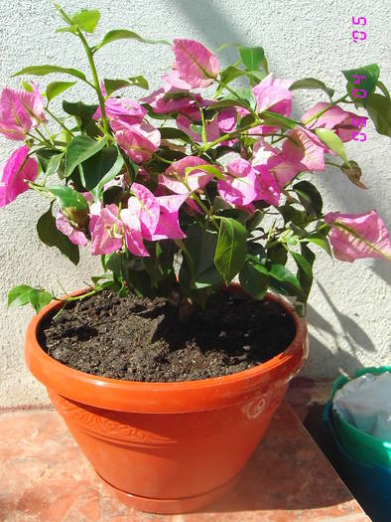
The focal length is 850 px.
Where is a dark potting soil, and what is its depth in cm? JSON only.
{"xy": [166, 337], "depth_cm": 94.9}
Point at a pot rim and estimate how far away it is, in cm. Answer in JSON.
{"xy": [160, 389], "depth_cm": 84.5}
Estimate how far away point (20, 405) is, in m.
1.208
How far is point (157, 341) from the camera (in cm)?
94.3
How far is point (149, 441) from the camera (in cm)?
88.2
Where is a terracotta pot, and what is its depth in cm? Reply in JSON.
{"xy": [168, 424], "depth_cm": 86.7}
